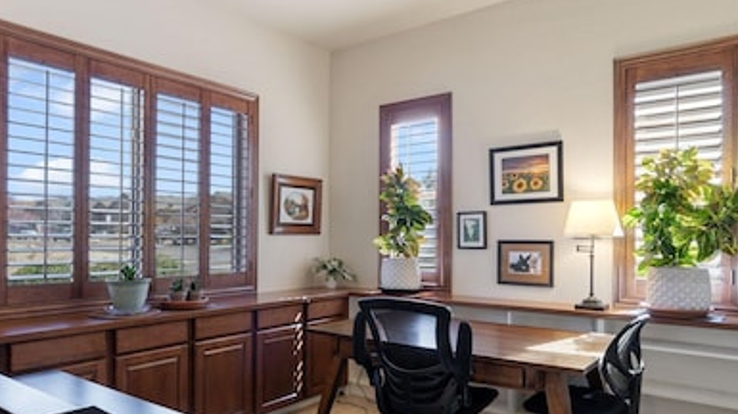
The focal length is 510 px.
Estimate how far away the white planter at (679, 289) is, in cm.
290.4
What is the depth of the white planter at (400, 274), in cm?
406.2
